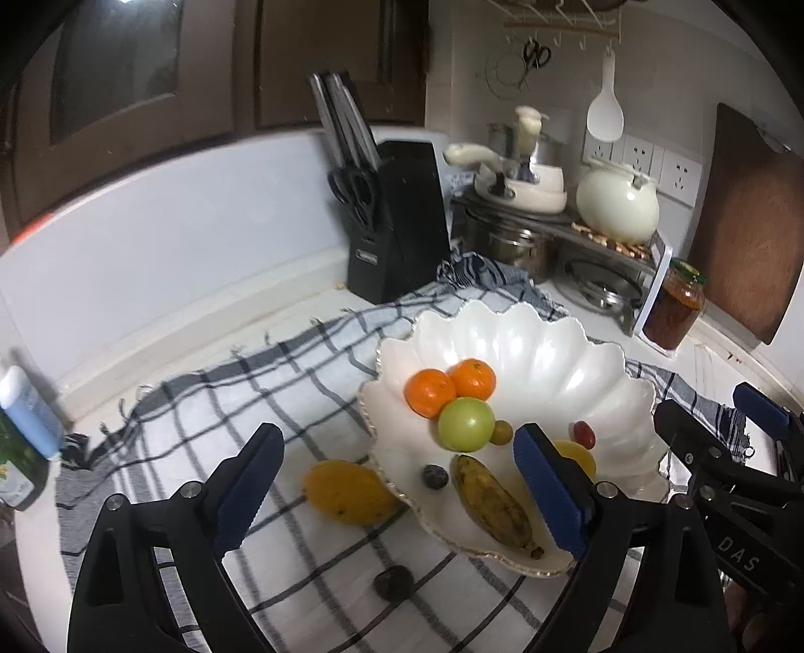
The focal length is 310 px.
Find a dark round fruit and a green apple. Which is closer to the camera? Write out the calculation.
Dark round fruit: pixel (395, 583), depth ≈ 16.1 cm
Green apple: pixel (466, 425), depth ≈ 23.6 cm
Depths: 16.1 < 23.6
Closer: dark round fruit
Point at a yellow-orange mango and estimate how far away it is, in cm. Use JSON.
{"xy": [349, 493], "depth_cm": 20.4}
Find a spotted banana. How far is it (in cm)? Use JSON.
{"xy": [495, 505], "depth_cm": 18.9}
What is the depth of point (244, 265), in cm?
38.3
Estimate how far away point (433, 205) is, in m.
0.41
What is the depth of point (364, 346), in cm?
37.2
